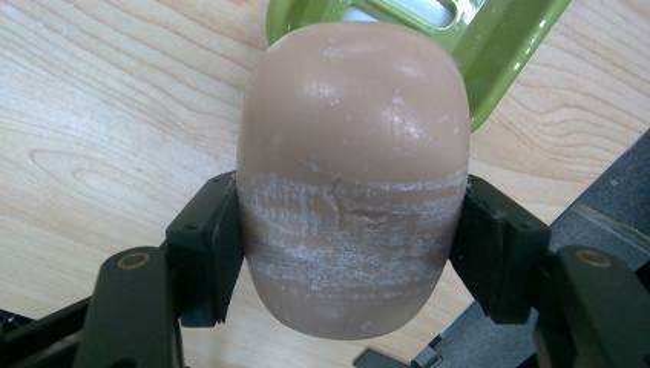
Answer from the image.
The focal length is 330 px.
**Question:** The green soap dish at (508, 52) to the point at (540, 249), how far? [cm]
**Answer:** 8.4 cm

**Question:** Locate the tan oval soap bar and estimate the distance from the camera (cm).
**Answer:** (353, 175), 7.0 cm

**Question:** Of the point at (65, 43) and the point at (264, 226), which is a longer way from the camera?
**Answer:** the point at (65, 43)

